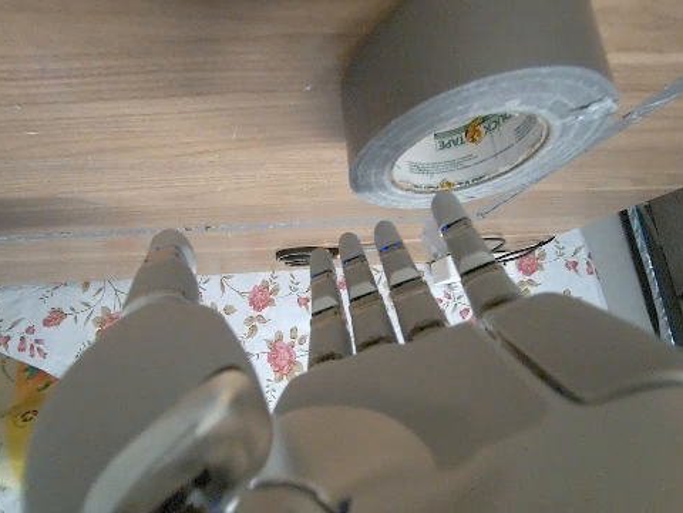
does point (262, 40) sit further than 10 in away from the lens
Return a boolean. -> False
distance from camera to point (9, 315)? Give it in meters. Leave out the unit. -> 0.56
